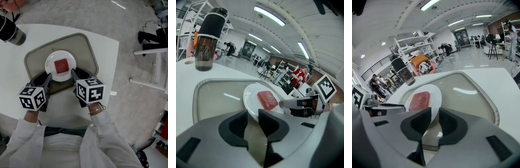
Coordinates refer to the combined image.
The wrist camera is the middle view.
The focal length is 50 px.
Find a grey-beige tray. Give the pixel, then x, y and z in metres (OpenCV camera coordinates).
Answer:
(211, 98), at (-0.112, 0.035, 0.082)

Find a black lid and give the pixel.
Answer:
(212, 25)

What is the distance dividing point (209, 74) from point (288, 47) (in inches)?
178.30

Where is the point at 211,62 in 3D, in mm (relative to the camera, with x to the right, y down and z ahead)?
(-204, -92, 142)

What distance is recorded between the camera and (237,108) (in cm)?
10.6

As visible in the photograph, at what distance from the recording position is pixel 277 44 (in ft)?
11.016

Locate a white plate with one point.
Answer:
[249,95]

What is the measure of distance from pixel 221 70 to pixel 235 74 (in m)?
0.072

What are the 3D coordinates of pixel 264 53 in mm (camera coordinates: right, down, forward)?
(499, -3238, 4925)

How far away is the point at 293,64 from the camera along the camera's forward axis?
380.7 cm

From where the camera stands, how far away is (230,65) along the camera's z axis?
225.3 centimetres

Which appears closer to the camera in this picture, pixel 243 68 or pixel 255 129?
pixel 255 129

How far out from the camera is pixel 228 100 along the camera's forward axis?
10.6 centimetres

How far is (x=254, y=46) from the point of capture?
456.0 cm

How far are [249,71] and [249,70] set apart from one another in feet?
0.365

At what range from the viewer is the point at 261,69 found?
10.738ft

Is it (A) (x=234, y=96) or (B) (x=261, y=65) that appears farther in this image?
(B) (x=261, y=65)

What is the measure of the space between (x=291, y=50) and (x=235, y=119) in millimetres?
4696

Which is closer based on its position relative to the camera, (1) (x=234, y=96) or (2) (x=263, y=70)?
(1) (x=234, y=96)

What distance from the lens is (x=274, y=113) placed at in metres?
0.085
